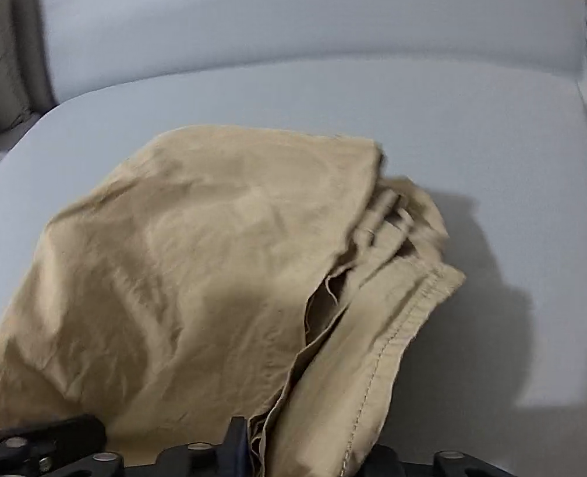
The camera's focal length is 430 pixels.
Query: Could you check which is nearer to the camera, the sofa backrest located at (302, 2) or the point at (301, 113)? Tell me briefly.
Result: The point at (301, 113), it seems.
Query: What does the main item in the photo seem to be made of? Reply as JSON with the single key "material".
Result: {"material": "woven fabric"}
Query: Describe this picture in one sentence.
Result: A folded tan piece of fabric with a stitched edge lies on a pale grey padded surface, with parts of a black gripper visible along the bottom of the view.
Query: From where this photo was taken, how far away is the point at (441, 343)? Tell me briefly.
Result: Roughly 20.4 centimetres from the viewpoint.
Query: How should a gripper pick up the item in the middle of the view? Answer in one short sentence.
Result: Pinch several layers together firmly and lift slowly so it doesn't unfold.
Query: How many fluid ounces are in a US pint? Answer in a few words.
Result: 16 US fluid ounces
